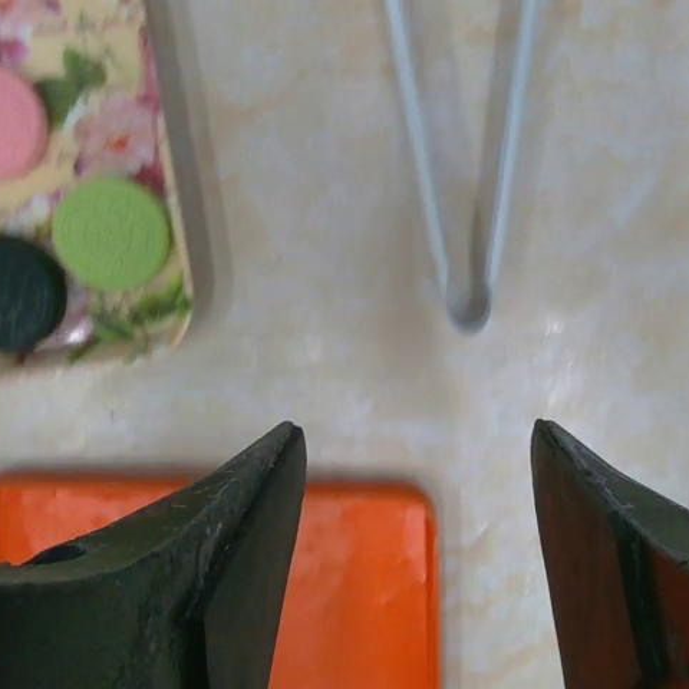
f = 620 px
If the hand sits mid-frame, which side of it, right or left, has more room to spare because of the green cookie? Answer: right
Seen from the wrist camera, if the green cookie were carried over to a box held by the gripper, which way would the green cookie move, left or right? Answer: right
Splitting the image down the middle and listing items per half, on which half's list, left or right, does the floral tray near <73, 43> appear? Answer: left
